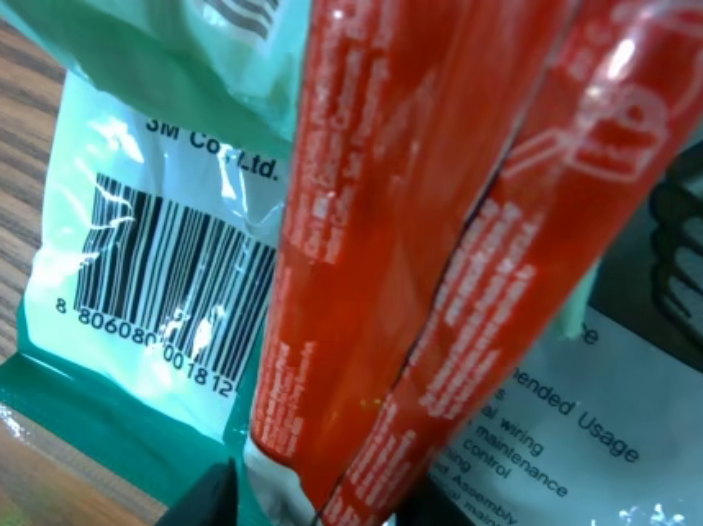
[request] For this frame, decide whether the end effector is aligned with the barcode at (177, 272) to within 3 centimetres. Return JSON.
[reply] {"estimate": false}
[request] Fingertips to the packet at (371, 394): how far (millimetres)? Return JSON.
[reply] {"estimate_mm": 43}
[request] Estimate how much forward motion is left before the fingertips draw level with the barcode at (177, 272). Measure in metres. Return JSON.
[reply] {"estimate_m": 0.017}
